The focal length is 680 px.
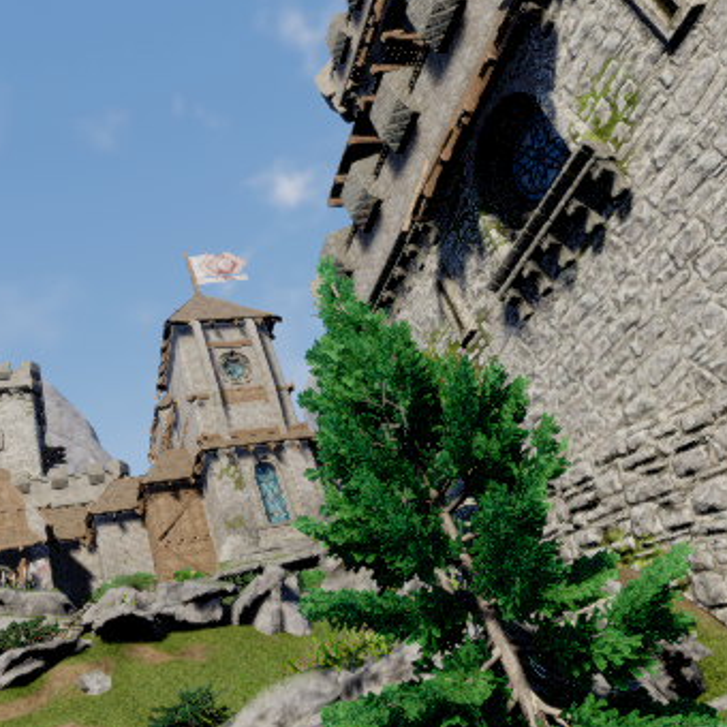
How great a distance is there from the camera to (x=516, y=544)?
584cm

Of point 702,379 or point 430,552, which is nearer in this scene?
point 430,552

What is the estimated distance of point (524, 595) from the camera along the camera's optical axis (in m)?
5.92

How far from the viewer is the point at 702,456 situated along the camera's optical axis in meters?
13.3

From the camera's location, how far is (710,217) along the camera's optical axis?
45.0 feet

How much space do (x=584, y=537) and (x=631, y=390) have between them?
130 inches

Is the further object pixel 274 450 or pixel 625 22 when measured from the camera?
pixel 274 450

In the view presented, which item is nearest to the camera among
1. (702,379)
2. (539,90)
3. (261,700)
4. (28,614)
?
(261,700)

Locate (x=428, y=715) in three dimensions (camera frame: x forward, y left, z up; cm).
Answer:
(570, -57, -309)

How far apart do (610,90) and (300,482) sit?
25680 mm

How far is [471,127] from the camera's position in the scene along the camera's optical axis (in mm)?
19548

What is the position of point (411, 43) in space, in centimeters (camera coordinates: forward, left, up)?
(3037, -163, 1248)

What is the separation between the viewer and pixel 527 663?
1057cm

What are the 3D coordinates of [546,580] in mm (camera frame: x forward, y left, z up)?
(6044, -1578, -1943)

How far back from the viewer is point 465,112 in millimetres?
17648

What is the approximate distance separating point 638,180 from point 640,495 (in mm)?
6220

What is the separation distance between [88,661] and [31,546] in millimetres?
18320

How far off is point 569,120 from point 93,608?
67.1 ft

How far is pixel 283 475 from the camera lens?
121ft

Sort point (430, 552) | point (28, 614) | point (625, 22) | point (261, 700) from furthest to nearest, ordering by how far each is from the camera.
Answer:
point (28, 614)
point (625, 22)
point (261, 700)
point (430, 552)

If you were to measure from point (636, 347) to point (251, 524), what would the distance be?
936 inches

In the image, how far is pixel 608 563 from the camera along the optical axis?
7729 millimetres

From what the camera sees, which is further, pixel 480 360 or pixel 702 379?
pixel 480 360
